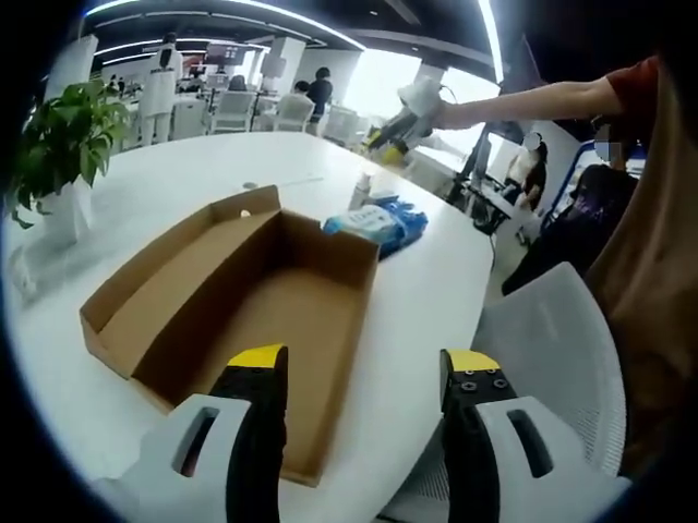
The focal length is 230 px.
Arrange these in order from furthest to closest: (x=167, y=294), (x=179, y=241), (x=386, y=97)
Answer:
(x=386, y=97)
(x=179, y=241)
(x=167, y=294)

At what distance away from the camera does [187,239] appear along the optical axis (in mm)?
294

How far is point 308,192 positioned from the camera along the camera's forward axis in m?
0.590

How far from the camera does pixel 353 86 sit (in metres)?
4.596

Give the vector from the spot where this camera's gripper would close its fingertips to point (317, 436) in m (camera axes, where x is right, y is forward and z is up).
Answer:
(-0.039, 0.052, -0.136)

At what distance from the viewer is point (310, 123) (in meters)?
3.029

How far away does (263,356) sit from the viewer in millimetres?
92

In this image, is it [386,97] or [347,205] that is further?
[386,97]

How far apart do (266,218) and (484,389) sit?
302 millimetres

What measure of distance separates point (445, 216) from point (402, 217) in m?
0.362

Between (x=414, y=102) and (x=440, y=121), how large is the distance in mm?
69

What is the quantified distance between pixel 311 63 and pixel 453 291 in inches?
269.49

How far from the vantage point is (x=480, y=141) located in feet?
3.086

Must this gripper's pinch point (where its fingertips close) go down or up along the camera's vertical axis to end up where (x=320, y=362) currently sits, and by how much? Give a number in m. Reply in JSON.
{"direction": "down", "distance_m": 0.079}

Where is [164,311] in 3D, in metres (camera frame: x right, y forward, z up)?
(-0.177, 0.149, -0.054)

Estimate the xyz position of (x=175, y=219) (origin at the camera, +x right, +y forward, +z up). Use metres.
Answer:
(-0.356, 0.341, 0.063)

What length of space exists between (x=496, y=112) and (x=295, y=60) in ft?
21.968

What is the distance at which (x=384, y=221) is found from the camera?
1.423 feet

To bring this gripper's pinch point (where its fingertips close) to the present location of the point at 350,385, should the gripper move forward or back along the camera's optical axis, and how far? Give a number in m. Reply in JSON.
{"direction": "forward", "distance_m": 0.114}

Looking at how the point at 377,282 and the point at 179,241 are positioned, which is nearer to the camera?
the point at 179,241

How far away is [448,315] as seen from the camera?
1.272 feet

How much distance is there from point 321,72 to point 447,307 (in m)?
3.746

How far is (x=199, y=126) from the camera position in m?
2.101

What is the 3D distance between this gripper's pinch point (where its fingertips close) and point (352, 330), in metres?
0.156

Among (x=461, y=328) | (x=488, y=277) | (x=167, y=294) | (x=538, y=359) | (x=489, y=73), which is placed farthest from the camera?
(x=489, y=73)

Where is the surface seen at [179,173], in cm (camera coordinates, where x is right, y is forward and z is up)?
(-49.7, 46.9, 21.7)

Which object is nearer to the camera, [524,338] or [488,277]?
[524,338]
